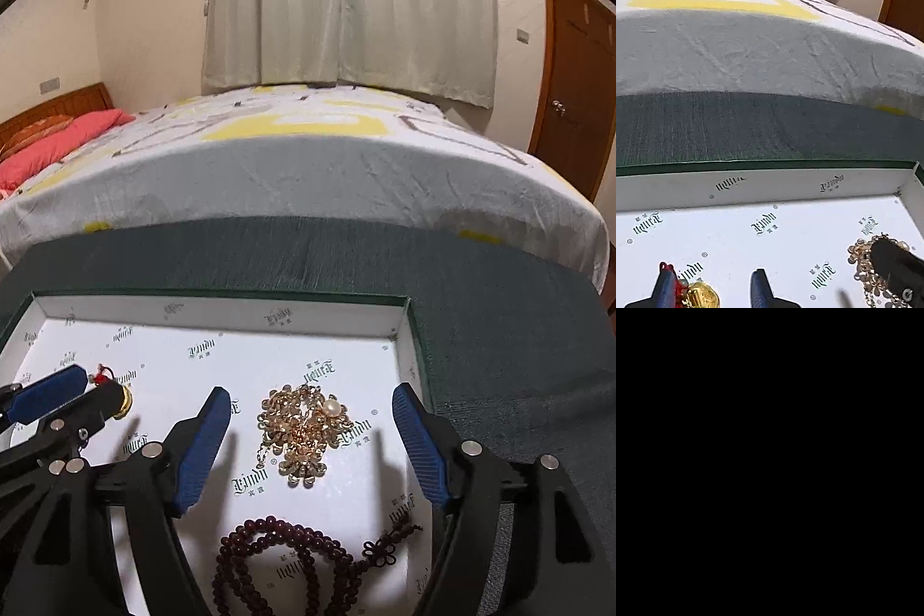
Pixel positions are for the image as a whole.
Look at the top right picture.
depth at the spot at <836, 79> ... 0.39 m
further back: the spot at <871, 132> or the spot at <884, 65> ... the spot at <884, 65>
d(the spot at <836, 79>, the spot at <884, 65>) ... 0.08 m
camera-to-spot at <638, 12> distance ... 0.30 m
